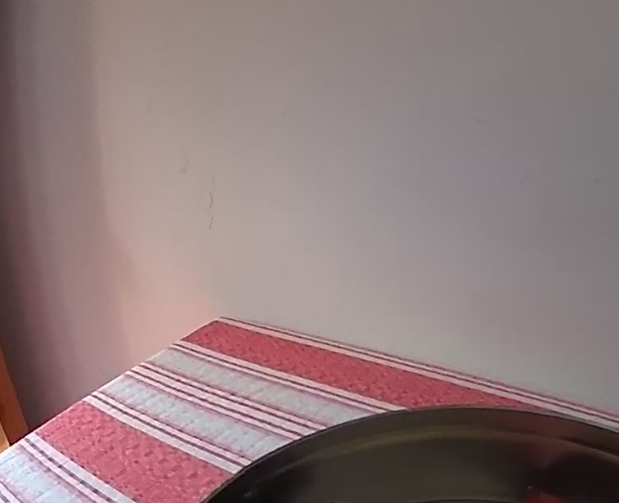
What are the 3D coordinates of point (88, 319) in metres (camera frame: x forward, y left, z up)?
(0.621, 0.295, -0.078)

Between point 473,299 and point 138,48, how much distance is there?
0.399m

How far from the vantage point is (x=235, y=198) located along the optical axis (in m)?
0.453

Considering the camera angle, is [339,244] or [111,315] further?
[111,315]

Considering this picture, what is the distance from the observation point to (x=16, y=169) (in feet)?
2.044

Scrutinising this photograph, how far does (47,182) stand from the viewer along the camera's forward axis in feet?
1.947

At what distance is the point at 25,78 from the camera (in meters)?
0.569

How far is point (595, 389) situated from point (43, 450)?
402 mm

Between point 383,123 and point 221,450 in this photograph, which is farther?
point 383,123

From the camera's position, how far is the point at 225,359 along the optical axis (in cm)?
40.9

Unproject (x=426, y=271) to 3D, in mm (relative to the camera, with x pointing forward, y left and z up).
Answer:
(379, -89, -14)

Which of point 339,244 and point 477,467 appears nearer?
point 477,467

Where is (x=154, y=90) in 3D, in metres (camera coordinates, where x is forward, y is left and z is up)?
(0.468, 0.152, 0.167)

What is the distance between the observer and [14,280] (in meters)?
0.702

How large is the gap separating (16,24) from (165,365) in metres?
0.533

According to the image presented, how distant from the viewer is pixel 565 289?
1.072 ft

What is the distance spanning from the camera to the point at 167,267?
0.521 m

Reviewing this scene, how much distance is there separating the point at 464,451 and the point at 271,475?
0.305 ft

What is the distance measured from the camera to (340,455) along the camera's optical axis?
20.2 cm

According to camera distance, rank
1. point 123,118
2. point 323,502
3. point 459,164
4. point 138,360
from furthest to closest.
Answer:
point 138,360, point 123,118, point 459,164, point 323,502

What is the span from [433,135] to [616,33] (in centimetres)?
15.5

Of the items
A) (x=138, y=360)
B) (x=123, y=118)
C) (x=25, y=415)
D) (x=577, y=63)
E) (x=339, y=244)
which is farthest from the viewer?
(x=25, y=415)
